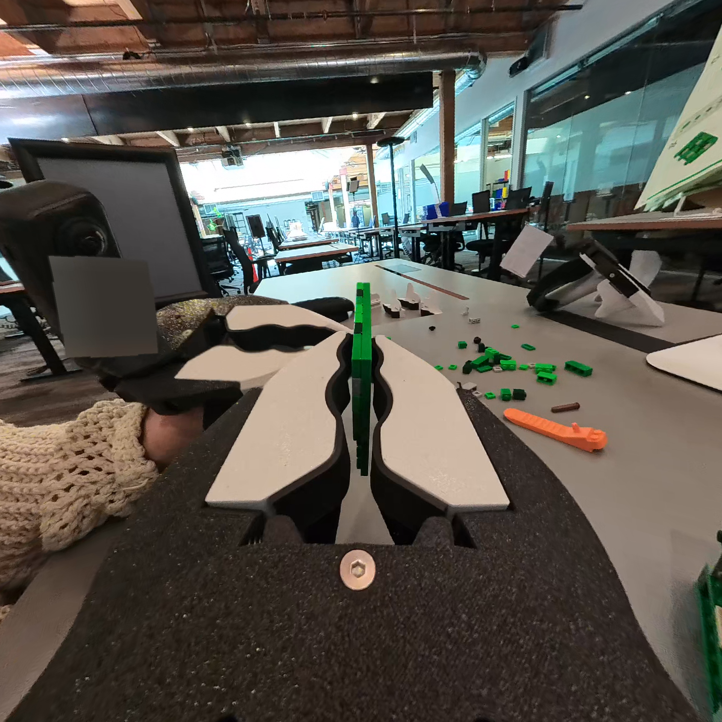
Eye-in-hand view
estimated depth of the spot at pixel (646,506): 18 cm.
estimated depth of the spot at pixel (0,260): 393 cm.
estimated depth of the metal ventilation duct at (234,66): 354 cm.
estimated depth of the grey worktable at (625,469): 21 cm.
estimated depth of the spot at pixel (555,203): 460 cm.
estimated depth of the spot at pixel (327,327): 17 cm.
